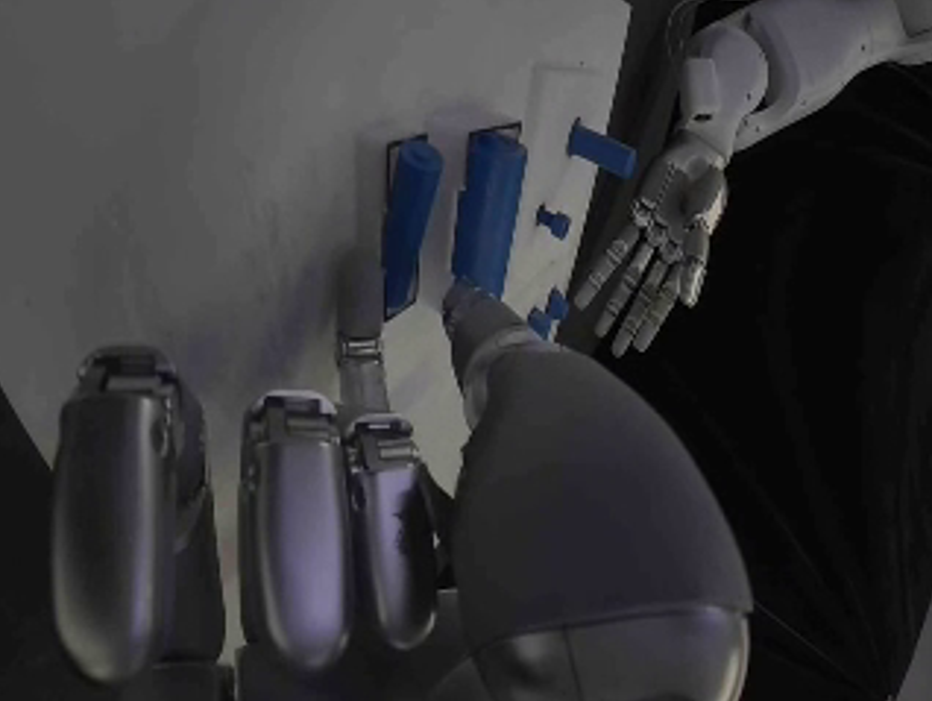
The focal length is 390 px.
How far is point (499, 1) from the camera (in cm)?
13.9
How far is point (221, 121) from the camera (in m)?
0.08
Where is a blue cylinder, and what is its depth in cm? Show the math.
Pixel: (487, 212)
Endpoints: (457, 206), (515, 217)
Span in the image = sqrt((515 - 457)**2 + (217 - 206)**2) = 59 px
True span ~ 2.4 cm
Depth = focal length * true span / span in the image = 390 * 2.4 / 59 = 15.9 cm
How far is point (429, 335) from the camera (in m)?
0.20
